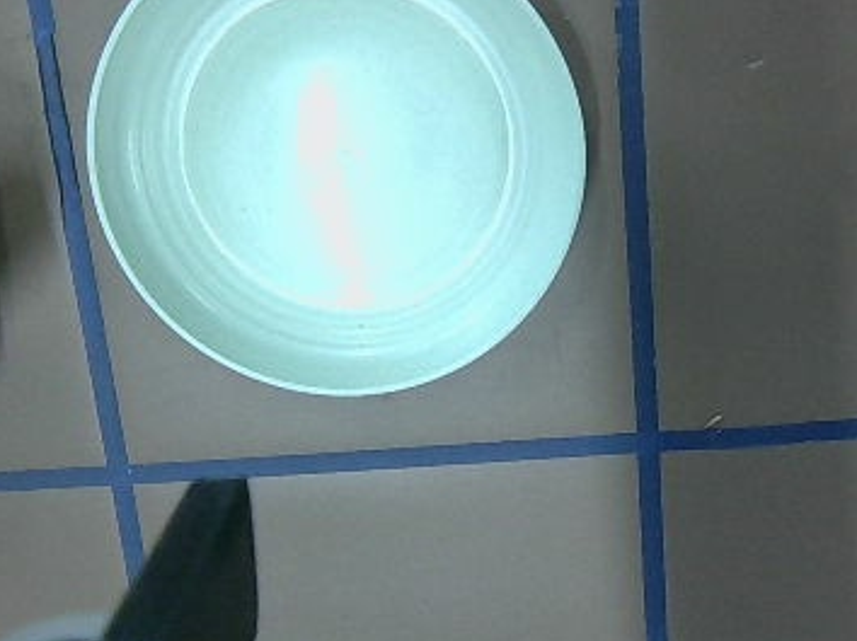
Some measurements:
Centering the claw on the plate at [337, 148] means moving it 9 cm to the left and 1 cm up.
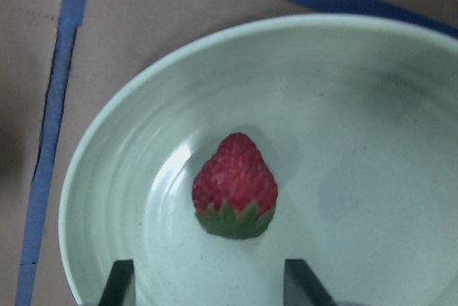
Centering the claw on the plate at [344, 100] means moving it 5 cm to the right and 7 cm up.
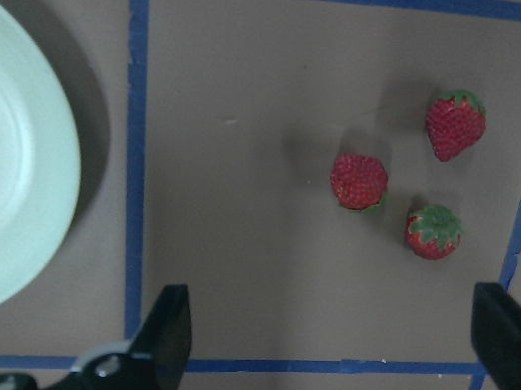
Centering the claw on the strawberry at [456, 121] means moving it 7 cm to the right and 5 cm up.
